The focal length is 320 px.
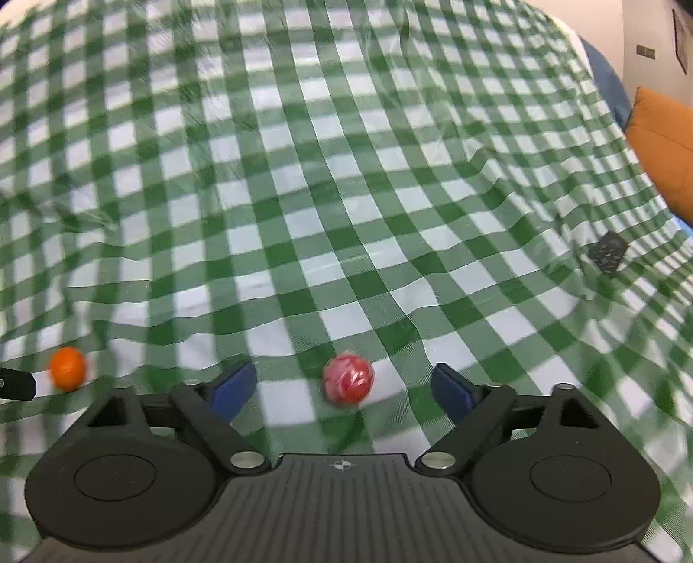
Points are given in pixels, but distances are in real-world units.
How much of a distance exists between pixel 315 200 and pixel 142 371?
223mm

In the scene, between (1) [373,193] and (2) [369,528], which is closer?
(2) [369,528]

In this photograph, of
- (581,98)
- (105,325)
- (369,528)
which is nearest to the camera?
(369,528)

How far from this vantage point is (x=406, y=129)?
355 millimetres

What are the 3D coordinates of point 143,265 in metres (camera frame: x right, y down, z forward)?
(-0.199, -0.024, 0.275)

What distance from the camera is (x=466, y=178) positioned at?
34.9 cm

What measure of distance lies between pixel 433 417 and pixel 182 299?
21.5 cm

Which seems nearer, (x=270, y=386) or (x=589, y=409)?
(x=589, y=409)

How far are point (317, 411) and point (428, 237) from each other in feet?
0.644

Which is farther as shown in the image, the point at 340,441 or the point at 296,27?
the point at 296,27

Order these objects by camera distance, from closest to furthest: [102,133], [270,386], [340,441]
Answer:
[340,441] → [270,386] → [102,133]

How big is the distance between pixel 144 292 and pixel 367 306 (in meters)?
0.202

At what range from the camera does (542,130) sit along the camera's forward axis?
15.30 inches

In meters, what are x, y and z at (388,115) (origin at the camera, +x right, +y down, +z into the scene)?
(0.053, -0.212, 0.353)

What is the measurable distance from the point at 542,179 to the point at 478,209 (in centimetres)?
15.2

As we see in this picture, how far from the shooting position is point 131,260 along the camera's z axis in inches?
10.75

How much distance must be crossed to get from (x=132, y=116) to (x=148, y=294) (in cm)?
21.5

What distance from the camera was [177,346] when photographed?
214 millimetres

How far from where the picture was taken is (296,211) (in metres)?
0.310

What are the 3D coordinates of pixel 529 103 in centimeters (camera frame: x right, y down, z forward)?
(29.8, -30.2, 39.8)

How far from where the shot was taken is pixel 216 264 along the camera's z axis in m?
0.277

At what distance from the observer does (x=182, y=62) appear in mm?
277

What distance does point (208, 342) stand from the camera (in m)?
0.218
